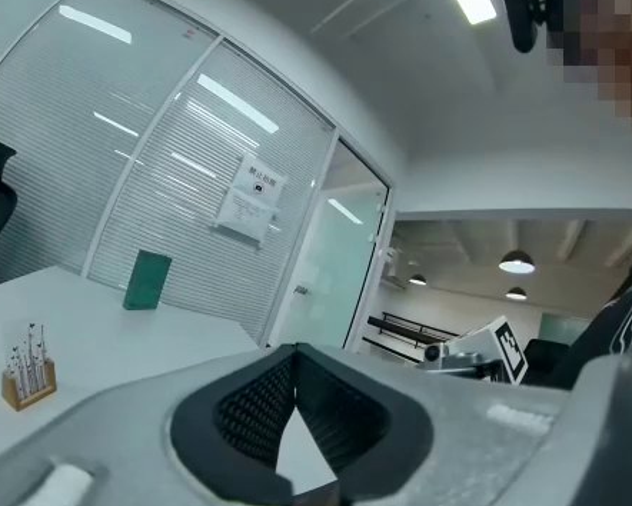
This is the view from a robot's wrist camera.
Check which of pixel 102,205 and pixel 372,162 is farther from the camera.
Pixel 372,162.
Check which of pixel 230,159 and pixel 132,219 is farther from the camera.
Pixel 230,159.
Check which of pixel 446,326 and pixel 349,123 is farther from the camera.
Pixel 446,326.
